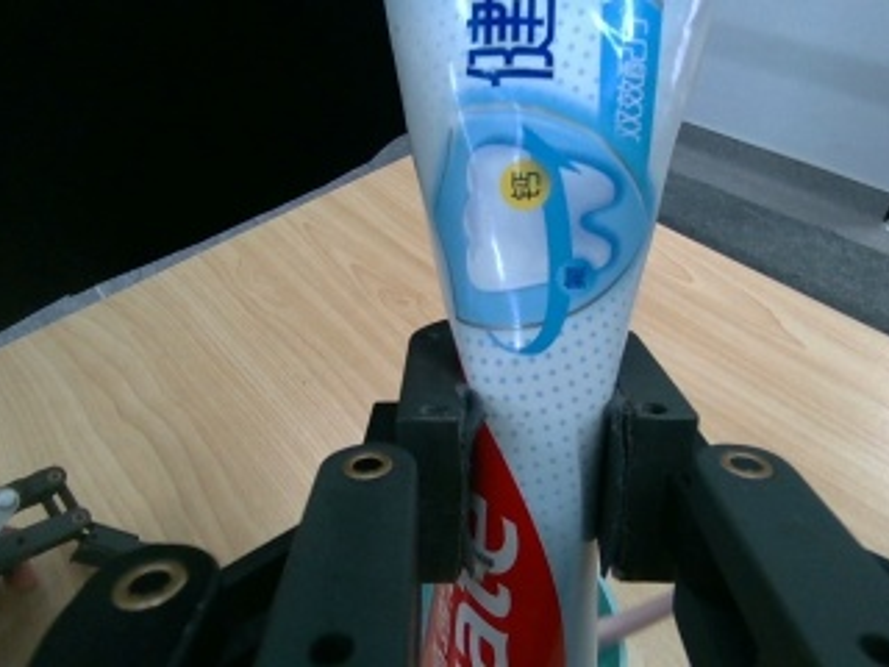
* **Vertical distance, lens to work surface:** 29cm
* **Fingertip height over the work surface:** 20cm
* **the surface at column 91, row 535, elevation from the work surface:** 4cm
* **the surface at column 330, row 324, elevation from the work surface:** 0cm
